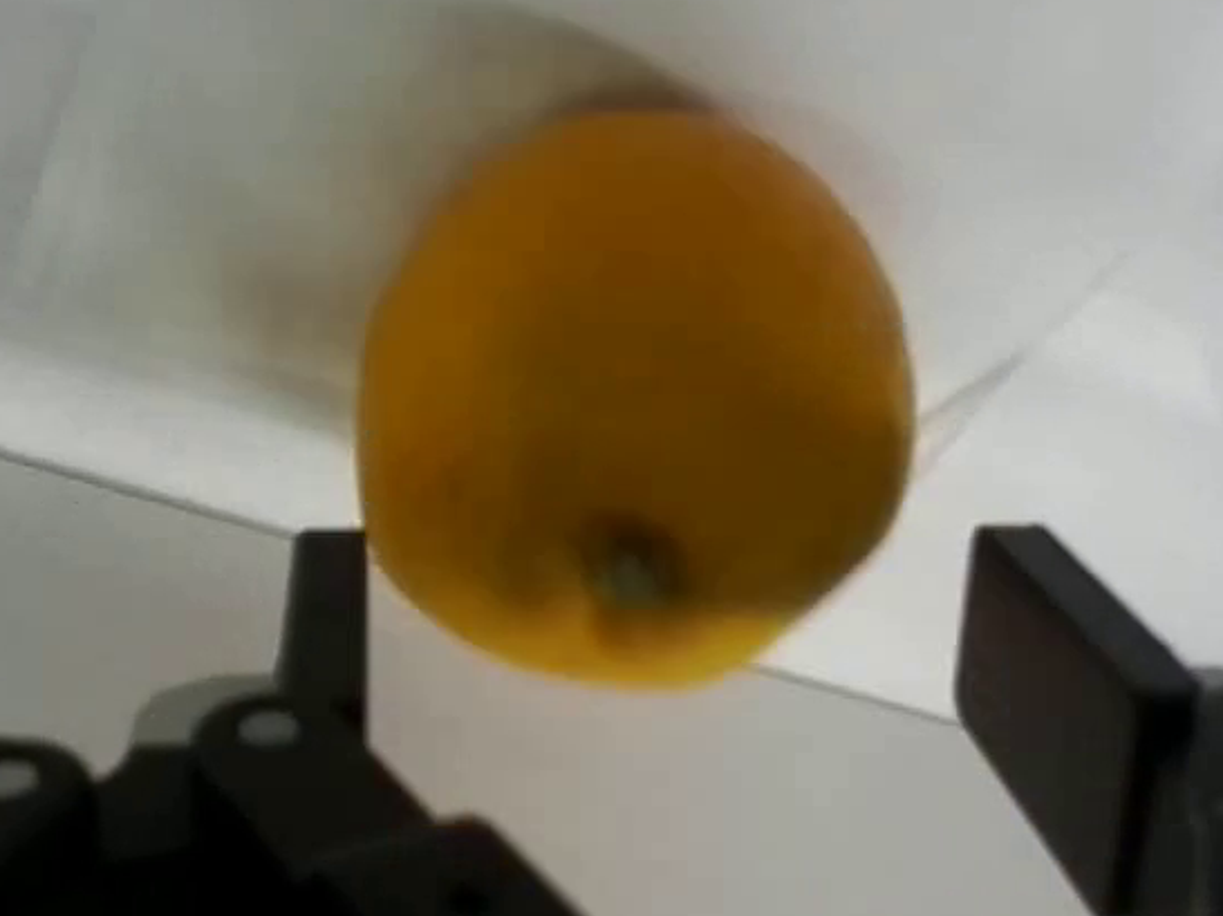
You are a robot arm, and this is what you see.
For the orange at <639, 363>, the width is 2.4 in.
